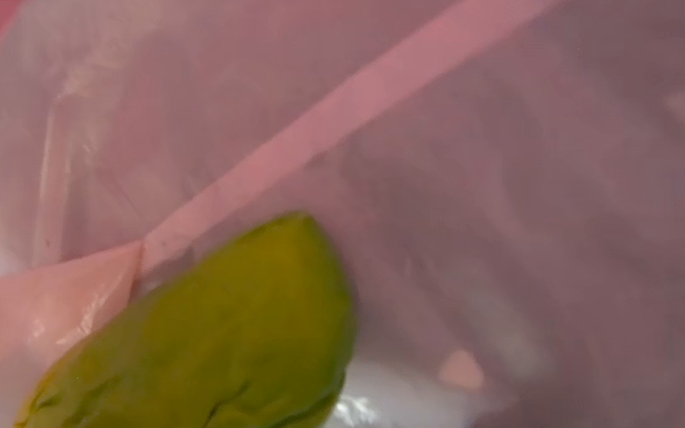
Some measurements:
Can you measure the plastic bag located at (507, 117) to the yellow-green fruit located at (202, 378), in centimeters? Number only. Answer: 7.7
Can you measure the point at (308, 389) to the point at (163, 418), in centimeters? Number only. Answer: 3.1
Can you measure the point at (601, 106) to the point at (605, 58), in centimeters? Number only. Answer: 0.7
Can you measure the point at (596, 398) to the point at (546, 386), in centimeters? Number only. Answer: 0.8
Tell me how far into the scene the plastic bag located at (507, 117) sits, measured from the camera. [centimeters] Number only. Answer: 8.8
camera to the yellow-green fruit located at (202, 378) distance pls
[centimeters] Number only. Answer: 8.5
